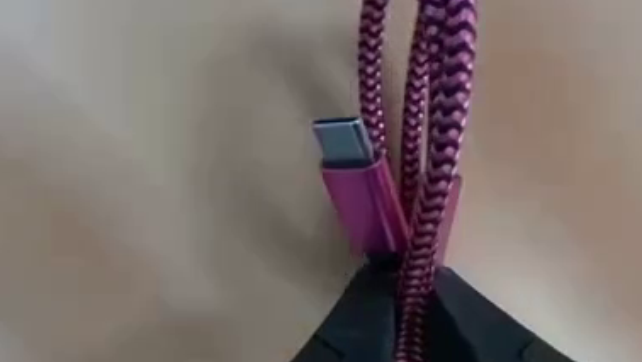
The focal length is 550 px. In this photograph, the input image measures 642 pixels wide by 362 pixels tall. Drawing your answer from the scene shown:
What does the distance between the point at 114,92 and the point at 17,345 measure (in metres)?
0.059

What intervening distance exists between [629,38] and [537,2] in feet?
0.067

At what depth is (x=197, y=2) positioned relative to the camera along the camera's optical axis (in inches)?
3.84

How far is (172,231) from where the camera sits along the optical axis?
112mm

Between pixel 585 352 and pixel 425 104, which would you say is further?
pixel 585 352

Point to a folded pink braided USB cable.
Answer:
[416, 75]

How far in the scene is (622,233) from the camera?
11.8cm

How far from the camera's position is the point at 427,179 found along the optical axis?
3.58 inches

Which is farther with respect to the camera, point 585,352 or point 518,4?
point 585,352

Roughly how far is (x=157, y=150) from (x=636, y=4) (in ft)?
0.311

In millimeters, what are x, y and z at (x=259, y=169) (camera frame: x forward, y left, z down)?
(108, 12, -2)

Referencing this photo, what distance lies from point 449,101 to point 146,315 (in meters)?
0.077

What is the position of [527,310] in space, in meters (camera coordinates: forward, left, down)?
(0.122, -0.047, 0.030)

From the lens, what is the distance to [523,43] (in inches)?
4.04

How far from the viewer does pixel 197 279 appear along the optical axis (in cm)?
11.6

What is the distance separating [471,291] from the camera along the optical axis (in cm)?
9.0

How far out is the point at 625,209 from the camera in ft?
0.379
